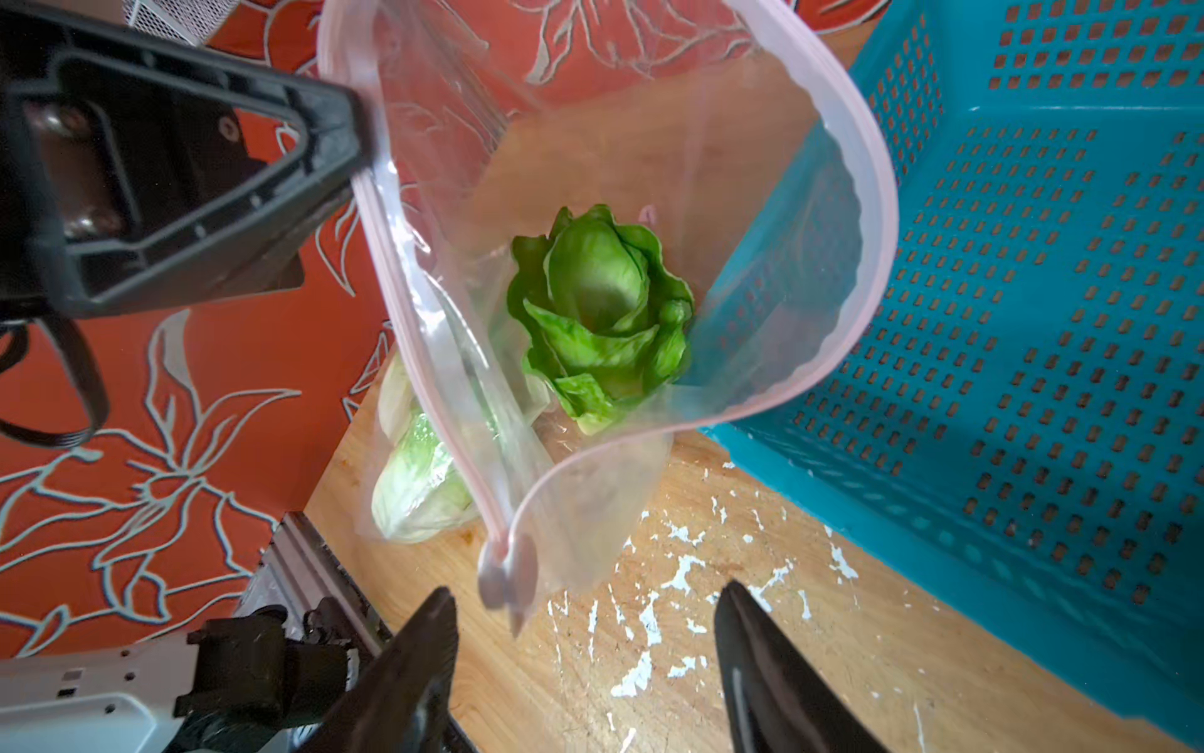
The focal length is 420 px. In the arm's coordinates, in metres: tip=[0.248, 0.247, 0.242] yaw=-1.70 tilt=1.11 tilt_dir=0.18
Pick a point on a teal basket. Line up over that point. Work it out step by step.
Teal basket: pixel (997, 443)
Where the gripper would land: (787, 636)
Gap right in the picture ≈ 0.134 m
Gap up in the picture ≈ 0.087 m
Picture right, in the arm's axes = (cos(yaw), sin(yaw)) = (cos(-1.70), sin(-1.70)) = (-0.129, -0.992)
Picture up, in the arm's axes = (-sin(yaw), cos(yaw)) = (0.992, -0.129)
Move = gap right · picture right + gap up · picture up = 0.134 · (-0.129, -0.992) + 0.087 · (0.992, -0.129) = (0.069, -0.144) m
Target = tip + move = (0.248, 0.247) + (0.069, -0.144) = (0.317, 0.103) m
Length of the move = √(0.069² + (-0.144)²) = 0.160 m
Lined up before moving (within 0.02 m)? 0.160 ≥ 0.02, so no
